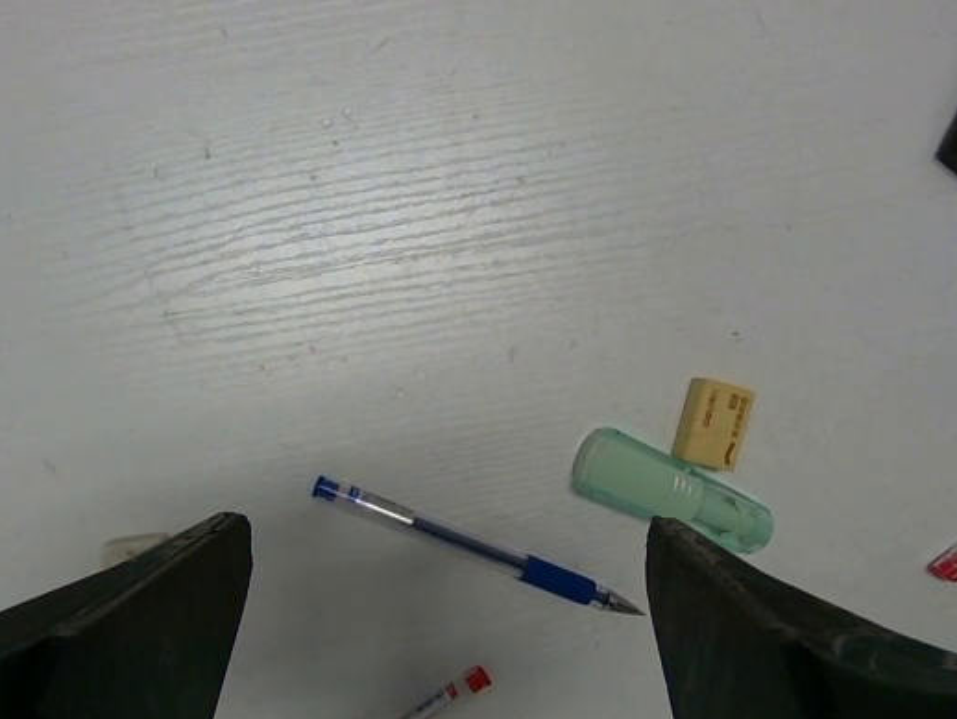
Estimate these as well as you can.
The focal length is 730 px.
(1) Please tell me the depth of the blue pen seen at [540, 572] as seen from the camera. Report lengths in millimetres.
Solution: Looks like 277 mm.
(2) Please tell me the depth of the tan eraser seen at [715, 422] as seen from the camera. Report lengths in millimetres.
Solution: Looks like 275 mm.
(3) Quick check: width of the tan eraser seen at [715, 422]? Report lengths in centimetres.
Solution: 2.5 cm or so.
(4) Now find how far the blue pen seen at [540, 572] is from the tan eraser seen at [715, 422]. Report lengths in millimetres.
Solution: 88 mm
